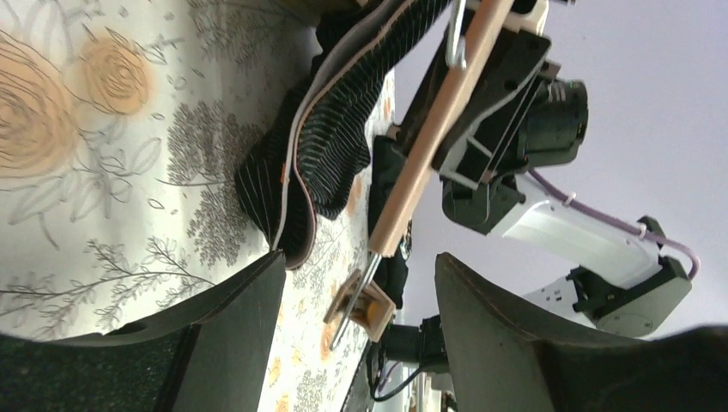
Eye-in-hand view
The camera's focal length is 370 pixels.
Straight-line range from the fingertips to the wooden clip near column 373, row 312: 5.2 cm.
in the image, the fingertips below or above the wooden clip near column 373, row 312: Above.
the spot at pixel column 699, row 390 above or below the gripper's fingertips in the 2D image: Below.
